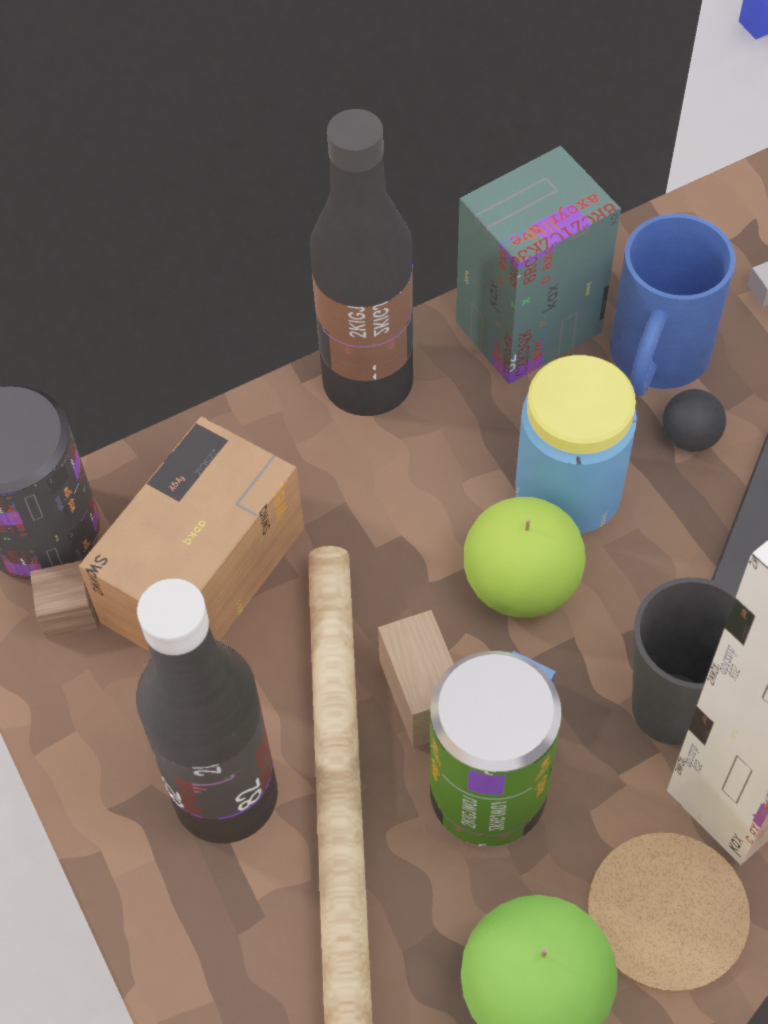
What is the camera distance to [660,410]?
1.053 metres

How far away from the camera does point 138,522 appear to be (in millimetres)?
933

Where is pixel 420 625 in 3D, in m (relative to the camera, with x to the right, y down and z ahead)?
(0.021, 0.065, 0.925)

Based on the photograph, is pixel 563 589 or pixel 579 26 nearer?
pixel 563 589

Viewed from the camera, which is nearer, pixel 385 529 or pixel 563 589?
pixel 563 589

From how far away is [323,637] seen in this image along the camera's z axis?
948 mm

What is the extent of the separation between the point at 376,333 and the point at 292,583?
16.1 centimetres

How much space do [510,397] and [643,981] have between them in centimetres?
38.3

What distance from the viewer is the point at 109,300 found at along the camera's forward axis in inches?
57.46

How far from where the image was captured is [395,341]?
3.271ft

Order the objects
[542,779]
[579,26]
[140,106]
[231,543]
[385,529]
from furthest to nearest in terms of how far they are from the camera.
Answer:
[579,26]
[140,106]
[385,529]
[231,543]
[542,779]

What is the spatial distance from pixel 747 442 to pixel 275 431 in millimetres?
303

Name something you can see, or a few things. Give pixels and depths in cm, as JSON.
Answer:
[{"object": "jar", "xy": [577, 438], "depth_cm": 91.6}, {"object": "bottle", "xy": [203, 719], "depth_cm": 78.0}]

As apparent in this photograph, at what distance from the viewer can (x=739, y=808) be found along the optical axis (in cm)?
85.2

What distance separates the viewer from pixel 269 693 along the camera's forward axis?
0.957 meters

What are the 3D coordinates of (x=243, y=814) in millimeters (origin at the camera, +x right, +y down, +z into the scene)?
(-76, 164, 882)

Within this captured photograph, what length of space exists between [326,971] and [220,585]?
22.3 centimetres

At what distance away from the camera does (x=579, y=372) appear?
939 millimetres
